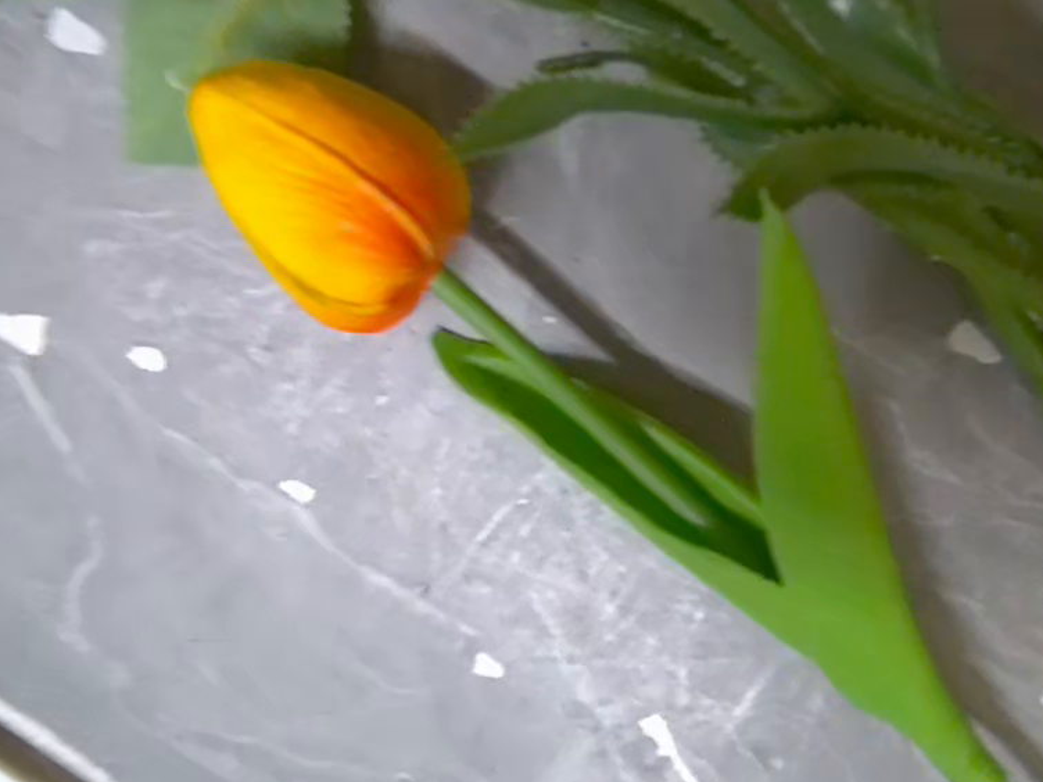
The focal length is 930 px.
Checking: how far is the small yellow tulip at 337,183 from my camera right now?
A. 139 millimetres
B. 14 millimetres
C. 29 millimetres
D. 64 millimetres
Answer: A
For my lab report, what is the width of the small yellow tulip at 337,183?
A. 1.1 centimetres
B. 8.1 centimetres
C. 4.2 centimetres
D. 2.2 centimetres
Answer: C
